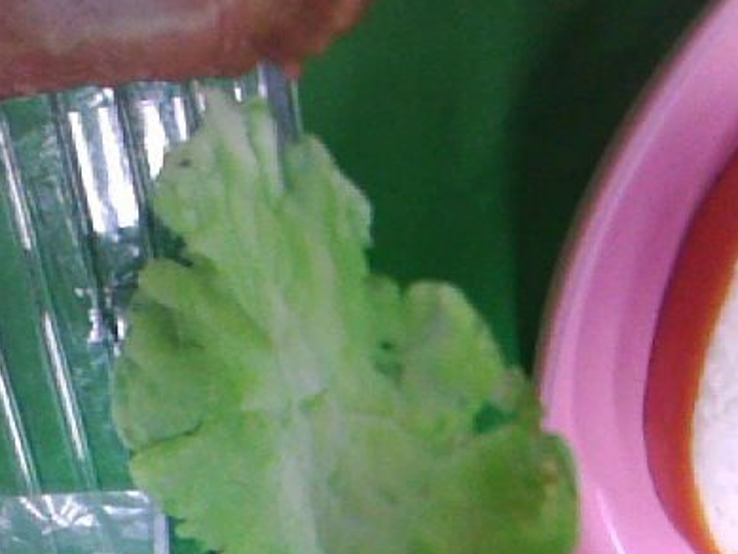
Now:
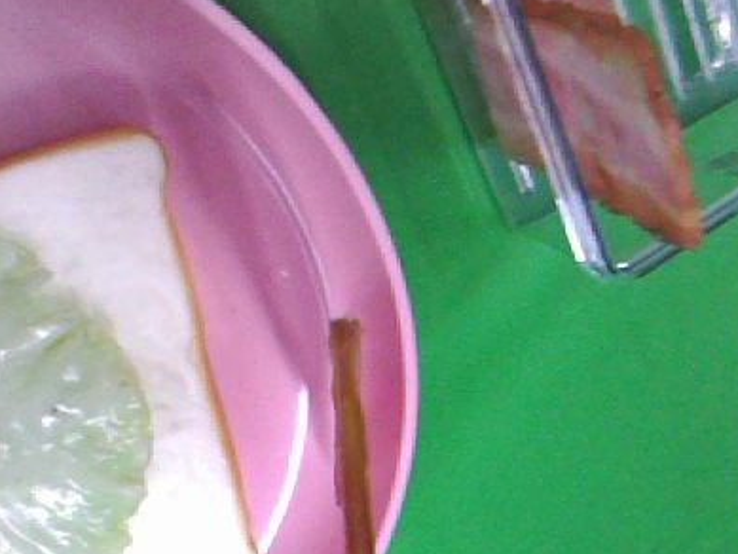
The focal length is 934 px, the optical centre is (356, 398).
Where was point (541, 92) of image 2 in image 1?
out of view
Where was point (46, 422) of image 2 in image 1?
out of view
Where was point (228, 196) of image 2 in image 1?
out of view
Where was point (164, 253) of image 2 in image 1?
out of view
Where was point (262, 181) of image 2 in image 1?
out of view
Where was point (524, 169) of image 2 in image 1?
out of view
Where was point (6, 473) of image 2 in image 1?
out of view
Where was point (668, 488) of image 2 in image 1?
out of view
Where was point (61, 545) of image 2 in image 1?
out of view
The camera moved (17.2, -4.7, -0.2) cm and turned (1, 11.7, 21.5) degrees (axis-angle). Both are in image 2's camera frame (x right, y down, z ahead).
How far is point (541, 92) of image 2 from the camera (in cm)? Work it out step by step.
Match in image 1: out of view, so can't triangulate
Estimated depth ~ 20.2 cm
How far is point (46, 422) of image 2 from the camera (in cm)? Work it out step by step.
Match in image 1: out of view, so can't triangulate
Estimated depth ~ 19.7 cm
